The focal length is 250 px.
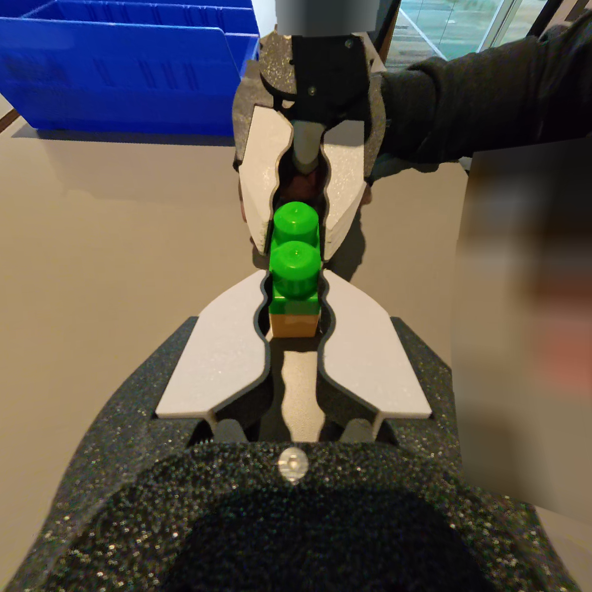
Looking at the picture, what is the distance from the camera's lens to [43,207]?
0.818ft

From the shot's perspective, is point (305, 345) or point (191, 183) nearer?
point (305, 345)

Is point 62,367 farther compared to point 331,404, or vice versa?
point 62,367

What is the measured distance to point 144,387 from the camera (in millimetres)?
69

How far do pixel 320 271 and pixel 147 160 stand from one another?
0.954ft

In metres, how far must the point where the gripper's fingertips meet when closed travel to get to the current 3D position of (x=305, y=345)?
0.06

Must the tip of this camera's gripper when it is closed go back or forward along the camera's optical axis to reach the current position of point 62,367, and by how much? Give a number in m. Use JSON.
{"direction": "forward", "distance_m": 0.026}

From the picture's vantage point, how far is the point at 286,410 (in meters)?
0.16

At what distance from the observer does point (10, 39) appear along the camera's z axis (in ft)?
0.79

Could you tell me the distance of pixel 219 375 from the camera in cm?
7.2

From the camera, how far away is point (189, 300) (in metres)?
0.20

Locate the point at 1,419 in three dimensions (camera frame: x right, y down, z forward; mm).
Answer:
(-181, 76, 153)

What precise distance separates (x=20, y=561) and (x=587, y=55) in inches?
22.09

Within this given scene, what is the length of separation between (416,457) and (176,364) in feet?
0.22

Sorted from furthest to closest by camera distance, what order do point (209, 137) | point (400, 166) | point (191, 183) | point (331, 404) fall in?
point (209, 137)
point (400, 166)
point (191, 183)
point (331, 404)

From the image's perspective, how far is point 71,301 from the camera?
0.20 metres

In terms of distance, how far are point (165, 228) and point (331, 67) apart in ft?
0.62

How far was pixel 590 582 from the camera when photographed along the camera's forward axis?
124 millimetres

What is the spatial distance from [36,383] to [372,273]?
0.844 feet

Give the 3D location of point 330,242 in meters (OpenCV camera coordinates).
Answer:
(0.022, -0.033, 0.156)

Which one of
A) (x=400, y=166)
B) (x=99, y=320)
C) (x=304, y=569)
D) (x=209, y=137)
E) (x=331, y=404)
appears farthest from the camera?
(x=209, y=137)

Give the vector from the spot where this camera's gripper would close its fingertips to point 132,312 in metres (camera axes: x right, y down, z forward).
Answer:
(-0.127, 0.023, 0.050)

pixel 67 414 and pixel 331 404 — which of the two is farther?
pixel 67 414

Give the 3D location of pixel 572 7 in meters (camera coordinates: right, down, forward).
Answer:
(0.532, -0.555, 0.478)

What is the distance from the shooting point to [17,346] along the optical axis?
6.96 inches

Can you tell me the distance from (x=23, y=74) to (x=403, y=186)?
1.416 ft

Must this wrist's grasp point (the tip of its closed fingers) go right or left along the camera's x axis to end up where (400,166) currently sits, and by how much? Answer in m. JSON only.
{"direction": "right", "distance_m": 0.128}
